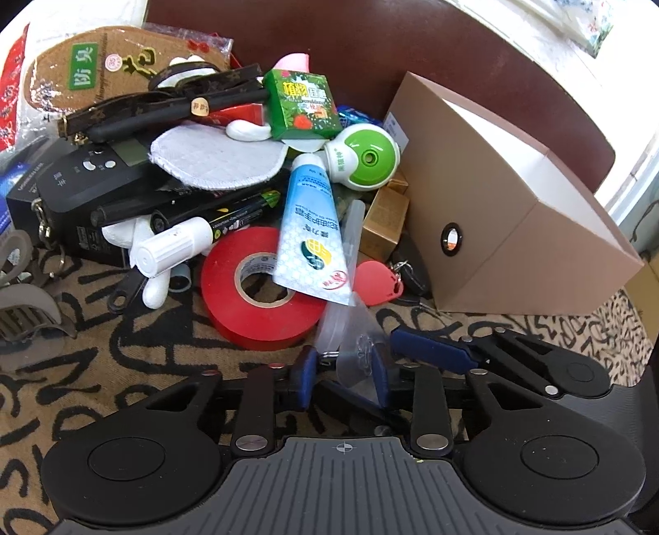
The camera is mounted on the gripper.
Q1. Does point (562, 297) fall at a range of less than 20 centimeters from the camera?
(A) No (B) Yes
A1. A

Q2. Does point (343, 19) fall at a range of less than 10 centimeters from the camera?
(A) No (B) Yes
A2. A

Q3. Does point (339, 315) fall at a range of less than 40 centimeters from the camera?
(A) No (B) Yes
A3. B

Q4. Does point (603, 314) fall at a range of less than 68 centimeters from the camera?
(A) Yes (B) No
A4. A

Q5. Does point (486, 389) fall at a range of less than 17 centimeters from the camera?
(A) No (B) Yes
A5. B

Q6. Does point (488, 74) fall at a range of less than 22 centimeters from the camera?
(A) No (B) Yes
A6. A

